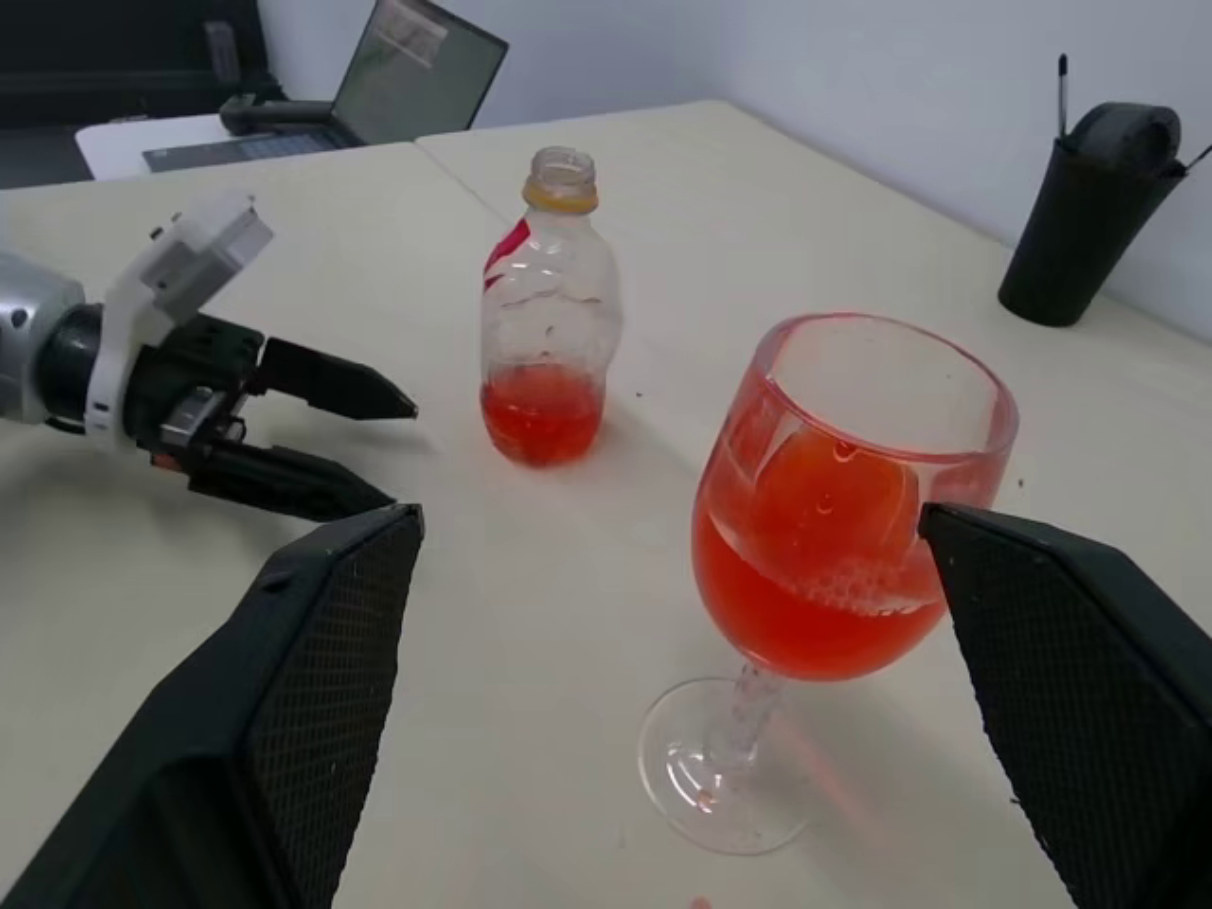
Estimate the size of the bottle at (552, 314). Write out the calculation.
Real size ≈ 14.7 cm
Opposite edges: (552, 148), (552, 463)
Apparent size = 463 - 148 = 315 px
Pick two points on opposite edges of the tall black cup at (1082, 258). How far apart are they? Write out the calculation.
Real size ≈ 11.6 cm
Opposite edges: (1058, 325), (1116, 168)
Apparent size = sqrt((1116 - 1058)^2 + (325 - 168)^2) = 167 px
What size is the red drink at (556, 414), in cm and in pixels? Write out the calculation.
Real size ≈ 5.7 cm
Opposite edges: (483, 414), (601, 414)
Apparent size = 601 - 483 = 118 px
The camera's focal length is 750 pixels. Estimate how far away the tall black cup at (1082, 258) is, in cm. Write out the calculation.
Distance from the camera = focal length * real size / apparent size = 750 * 11.6 / 167 = 52.1 cm
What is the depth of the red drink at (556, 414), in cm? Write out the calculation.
Distance from the camera = focal length * real size / apparent size = 750 * 5.7 / 118 = 36.2 cm
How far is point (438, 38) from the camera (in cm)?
104.5
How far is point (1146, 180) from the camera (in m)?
0.460
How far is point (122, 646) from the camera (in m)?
0.285
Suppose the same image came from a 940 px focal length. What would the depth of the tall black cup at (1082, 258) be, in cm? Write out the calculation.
Distance from the camera = focal length * real size / apparent size = 940 * 11.6 / 167 = 65.3 cm
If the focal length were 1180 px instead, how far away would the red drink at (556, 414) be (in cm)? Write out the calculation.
Distance from the camera = focal length * real size / apparent size = 1180 * 5.7 / 118 = 57.0 cm
